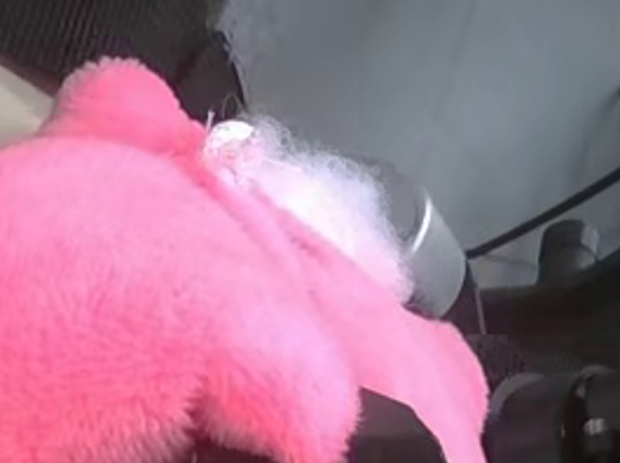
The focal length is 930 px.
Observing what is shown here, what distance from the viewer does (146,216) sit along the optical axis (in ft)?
0.264

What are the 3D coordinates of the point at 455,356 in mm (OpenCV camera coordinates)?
(19, 17, 126)

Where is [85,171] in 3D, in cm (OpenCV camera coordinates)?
(-2.0, -0.5, 8.3)

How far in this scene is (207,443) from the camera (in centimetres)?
7.2

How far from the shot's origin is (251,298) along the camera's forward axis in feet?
0.253

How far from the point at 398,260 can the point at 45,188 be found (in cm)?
6.6

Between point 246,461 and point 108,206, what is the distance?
25 mm

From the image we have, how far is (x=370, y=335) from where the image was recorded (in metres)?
0.098

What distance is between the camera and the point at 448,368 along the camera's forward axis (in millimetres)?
118

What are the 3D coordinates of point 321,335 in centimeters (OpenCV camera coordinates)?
(0.1, 0.9, 8.1)

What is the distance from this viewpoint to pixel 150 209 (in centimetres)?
8.1

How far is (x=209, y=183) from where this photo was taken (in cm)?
9.2

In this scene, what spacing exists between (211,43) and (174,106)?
0.060 meters

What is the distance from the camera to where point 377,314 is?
0.107 meters

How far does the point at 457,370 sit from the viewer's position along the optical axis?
121mm
